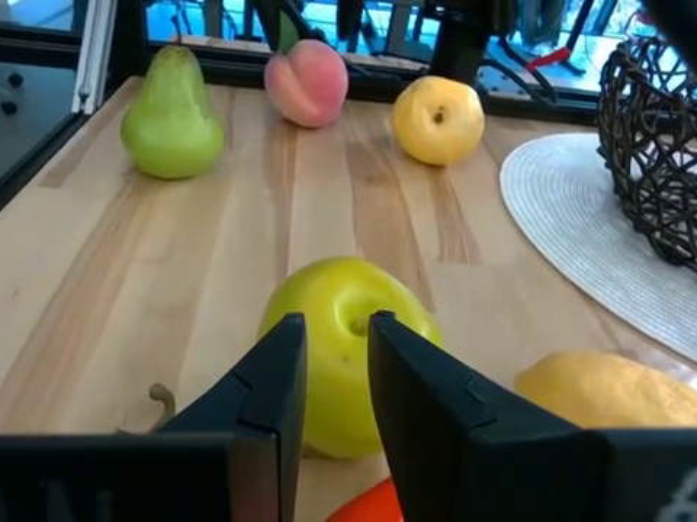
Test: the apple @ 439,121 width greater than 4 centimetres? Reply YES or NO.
YES
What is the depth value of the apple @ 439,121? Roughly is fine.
15 inches
